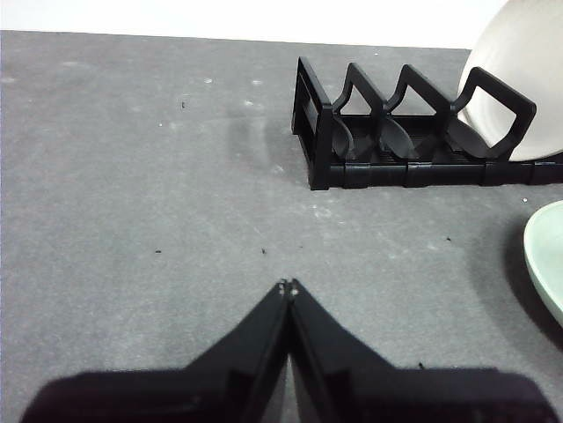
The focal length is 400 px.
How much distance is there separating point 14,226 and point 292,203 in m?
0.204

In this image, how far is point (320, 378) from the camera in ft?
0.251

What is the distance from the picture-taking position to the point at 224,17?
669 millimetres

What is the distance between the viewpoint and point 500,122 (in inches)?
16.73

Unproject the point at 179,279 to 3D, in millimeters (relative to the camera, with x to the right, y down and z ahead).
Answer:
(-71, 44, 258)

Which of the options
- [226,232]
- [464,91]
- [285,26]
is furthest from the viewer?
[285,26]

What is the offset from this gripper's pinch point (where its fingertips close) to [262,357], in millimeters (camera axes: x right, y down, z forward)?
(-5, 3, -49)

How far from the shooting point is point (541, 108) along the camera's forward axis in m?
0.383

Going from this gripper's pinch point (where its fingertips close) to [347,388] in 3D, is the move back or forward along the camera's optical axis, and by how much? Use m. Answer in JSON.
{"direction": "back", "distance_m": 0.076}

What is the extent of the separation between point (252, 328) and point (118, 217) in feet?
0.785

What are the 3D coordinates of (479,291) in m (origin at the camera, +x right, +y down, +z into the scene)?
(0.130, 0.054, 0.273)

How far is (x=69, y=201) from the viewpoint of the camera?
0.310m

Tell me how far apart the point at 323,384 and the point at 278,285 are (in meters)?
0.052

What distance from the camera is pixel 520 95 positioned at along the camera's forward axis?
14.18 inches

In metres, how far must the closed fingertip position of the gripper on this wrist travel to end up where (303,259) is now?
0.151

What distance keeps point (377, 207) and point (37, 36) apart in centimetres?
59.2

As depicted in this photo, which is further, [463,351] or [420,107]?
[420,107]

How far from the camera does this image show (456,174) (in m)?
0.369

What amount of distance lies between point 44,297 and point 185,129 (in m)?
0.228

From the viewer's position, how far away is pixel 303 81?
38.4cm

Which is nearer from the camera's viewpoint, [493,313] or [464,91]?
[493,313]

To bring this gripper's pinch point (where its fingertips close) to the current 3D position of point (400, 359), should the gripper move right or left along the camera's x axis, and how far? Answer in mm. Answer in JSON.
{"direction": "right", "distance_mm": 64}

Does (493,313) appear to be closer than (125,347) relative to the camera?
No

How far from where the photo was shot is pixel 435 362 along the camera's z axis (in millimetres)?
227

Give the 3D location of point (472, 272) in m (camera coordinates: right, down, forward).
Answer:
(0.132, 0.043, 0.287)

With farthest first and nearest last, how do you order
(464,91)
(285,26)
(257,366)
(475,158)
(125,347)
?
(285,26)
(464,91)
(475,158)
(125,347)
(257,366)

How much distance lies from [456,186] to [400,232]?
100mm
